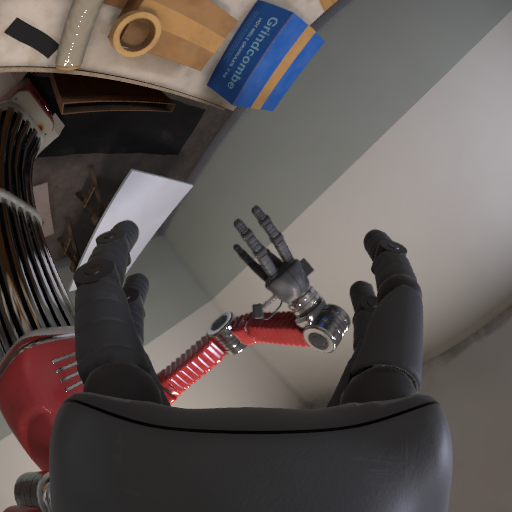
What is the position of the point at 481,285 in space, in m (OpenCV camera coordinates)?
(1.743, 0.228, 1.196)

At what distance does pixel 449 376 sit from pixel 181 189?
2433 mm

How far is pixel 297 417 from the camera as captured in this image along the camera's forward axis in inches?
1.27

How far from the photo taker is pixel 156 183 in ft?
3.963

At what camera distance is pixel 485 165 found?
3.214ft

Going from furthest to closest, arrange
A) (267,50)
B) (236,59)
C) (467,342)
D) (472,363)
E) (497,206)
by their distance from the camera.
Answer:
(467,342)
(472,363)
(497,206)
(236,59)
(267,50)

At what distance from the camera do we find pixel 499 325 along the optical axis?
41.74 inches

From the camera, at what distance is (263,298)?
218.5 cm

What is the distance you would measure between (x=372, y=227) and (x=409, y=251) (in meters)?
0.338

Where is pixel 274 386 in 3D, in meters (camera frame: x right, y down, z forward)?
(0.201, 1.414, 2.258)

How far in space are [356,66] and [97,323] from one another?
1.986 meters

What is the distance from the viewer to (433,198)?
1266mm

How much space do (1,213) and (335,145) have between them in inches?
72.05

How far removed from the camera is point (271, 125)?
5.473 feet

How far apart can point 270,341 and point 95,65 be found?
0.721 m

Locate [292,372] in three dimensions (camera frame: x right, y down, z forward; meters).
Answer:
(0.395, 1.261, 2.295)

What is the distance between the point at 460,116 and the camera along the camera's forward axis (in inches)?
38.13

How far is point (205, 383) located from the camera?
1832 mm

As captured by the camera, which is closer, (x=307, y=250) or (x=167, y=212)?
(x=167, y=212)

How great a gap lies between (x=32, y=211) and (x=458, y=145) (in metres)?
2.241

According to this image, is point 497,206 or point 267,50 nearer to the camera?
point 267,50

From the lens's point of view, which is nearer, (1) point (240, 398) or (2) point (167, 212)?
(2) point (167, 212)

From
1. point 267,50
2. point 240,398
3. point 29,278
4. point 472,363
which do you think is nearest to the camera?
point 29,278
